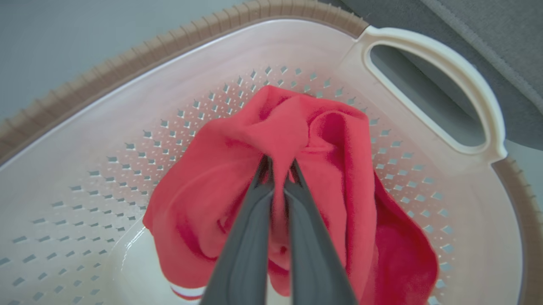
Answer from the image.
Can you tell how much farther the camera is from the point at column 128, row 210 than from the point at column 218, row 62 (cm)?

Approx. 2.2 centimeters

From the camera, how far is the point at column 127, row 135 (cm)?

Approx. 12.4 centimeters

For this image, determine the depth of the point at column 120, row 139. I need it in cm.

Approx. 12.1 centimeters

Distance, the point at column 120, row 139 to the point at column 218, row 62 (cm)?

Approx. 7.7 centimeters

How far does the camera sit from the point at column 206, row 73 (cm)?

Approx. 13.9 centimeters

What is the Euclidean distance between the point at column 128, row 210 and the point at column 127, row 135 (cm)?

Approx. 7.4 centimeters

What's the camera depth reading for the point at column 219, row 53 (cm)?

Approx. 13.5 centimeters

